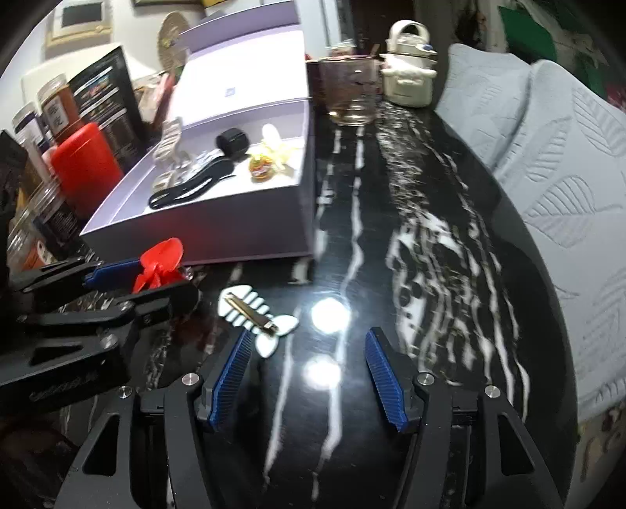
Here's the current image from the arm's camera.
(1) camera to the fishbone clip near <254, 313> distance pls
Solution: Approximately 0.144 m.
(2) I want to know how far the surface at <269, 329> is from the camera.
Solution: It's roughly 0.139 m from the lens.
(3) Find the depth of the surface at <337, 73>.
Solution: I'd say 0.267 m.
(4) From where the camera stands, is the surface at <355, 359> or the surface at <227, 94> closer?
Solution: The surface at <355, 359> sits closer.
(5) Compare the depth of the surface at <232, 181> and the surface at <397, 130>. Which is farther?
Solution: the surface at <397, 130>
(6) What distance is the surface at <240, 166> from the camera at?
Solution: I'd estimate 0.272 m.
